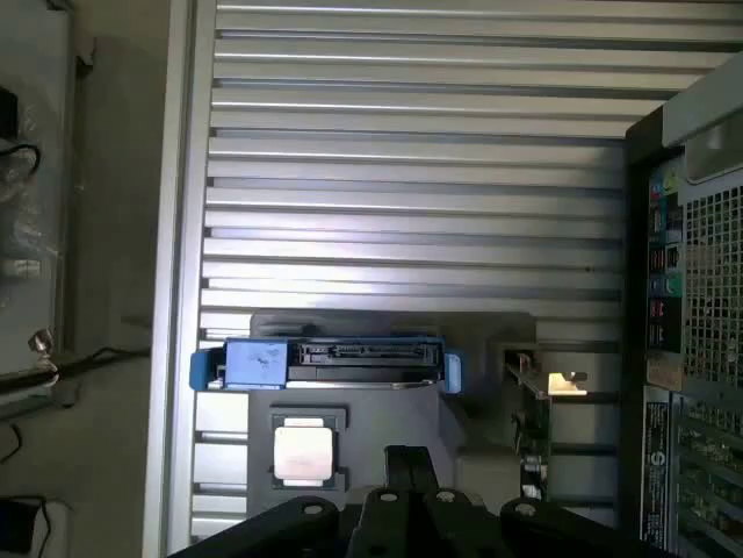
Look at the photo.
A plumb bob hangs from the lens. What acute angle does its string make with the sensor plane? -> ~86 degrees
